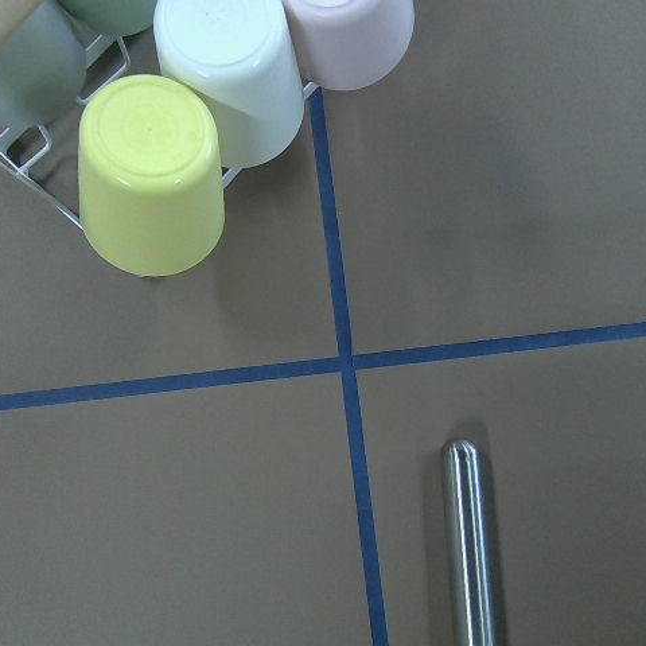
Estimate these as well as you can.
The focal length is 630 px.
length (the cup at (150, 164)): 96 mm.
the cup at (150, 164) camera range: 260 mm.
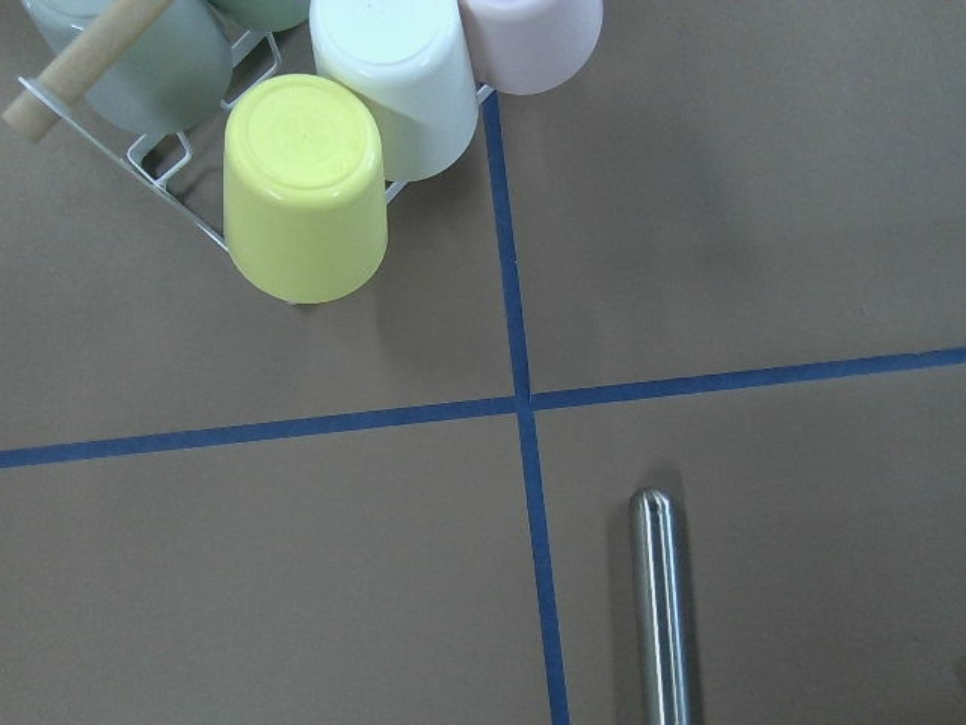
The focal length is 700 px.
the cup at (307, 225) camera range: 269 mm.
